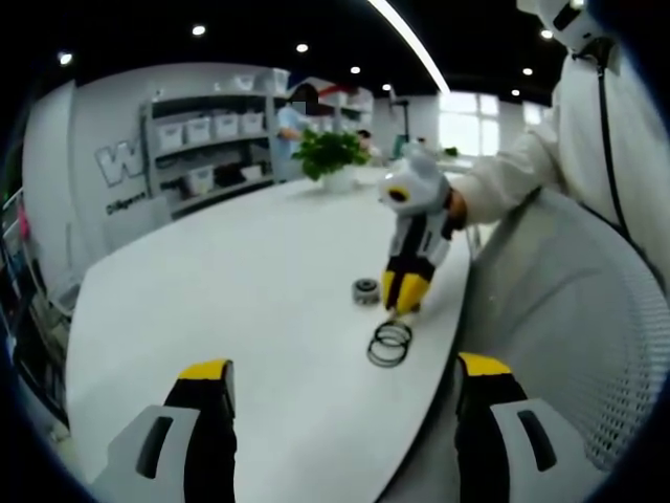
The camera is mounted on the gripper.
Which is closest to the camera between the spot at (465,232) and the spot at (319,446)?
The spot at (319,446).
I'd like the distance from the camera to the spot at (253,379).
Approximately 198 mm.
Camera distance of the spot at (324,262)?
Approximately 419 mm.
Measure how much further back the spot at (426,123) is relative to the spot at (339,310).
Approximately 3924 mm.
